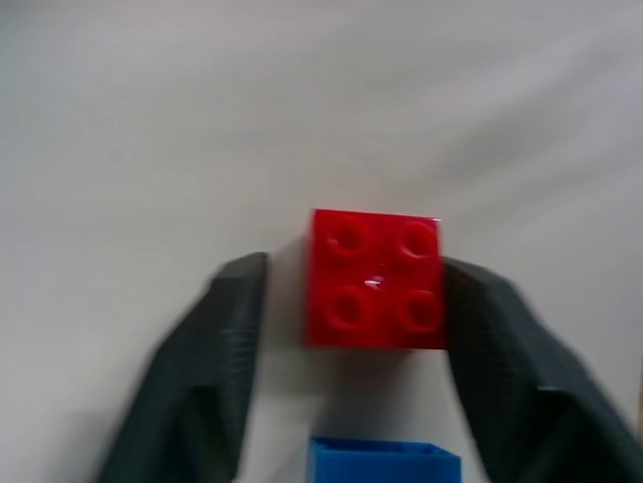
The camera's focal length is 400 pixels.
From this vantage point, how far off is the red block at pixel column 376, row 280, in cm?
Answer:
Maybe 9.1 cm.
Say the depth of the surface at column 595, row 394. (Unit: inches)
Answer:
Looks like 2.4 in.
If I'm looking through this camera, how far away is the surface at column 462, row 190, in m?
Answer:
Looks like 0.117 m.
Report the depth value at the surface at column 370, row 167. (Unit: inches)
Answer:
The surface at column 370, row 167 sits about 4.5 in away.
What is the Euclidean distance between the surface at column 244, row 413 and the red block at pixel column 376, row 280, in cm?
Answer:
approx 3.9 cm
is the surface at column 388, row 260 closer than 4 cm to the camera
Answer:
No.
